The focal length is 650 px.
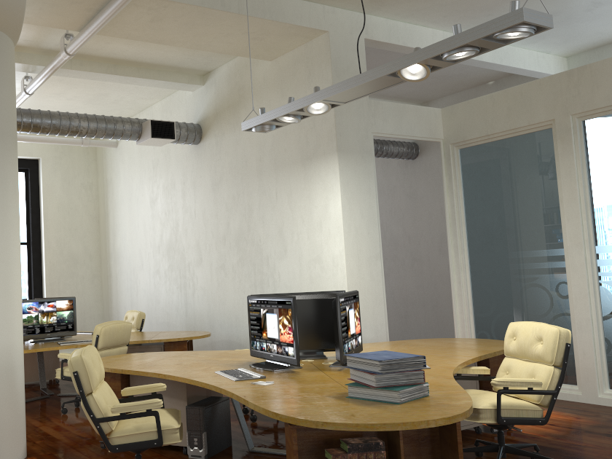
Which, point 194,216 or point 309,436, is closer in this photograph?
point 309,436

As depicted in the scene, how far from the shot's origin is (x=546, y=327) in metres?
4.91

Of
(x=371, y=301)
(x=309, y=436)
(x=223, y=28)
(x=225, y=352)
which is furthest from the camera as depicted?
(x=371, y=301)

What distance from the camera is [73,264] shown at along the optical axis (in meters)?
12.1

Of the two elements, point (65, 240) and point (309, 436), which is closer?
point (309, 436)

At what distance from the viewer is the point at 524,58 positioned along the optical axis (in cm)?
976

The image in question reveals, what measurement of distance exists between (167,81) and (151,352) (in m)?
4.39

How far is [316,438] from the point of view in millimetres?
3611

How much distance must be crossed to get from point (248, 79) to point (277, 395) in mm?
5605

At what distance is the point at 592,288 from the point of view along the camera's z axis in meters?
7.17

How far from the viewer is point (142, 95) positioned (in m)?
10.1

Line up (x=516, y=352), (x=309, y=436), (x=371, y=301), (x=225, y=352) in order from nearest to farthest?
(x=309, y=436), (x=516, y=352), (x=225, y=352), (x=371, y=301)

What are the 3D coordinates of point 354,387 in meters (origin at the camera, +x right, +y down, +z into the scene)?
(0.26, 0.90, 3.77)

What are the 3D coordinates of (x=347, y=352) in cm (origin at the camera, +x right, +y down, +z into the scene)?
(29, 92, 495)

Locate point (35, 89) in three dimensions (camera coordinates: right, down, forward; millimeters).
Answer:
(-3468, -1821, 7877)

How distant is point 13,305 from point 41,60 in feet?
13.2

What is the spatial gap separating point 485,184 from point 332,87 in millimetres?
3378

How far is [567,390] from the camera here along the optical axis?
24.2 feet

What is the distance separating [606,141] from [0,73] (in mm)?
5894

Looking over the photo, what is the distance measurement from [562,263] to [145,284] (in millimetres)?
6478

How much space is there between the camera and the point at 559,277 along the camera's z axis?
749 centimetres

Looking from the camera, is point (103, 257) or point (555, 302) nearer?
point (555, 302)

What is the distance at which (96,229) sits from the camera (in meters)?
12.5
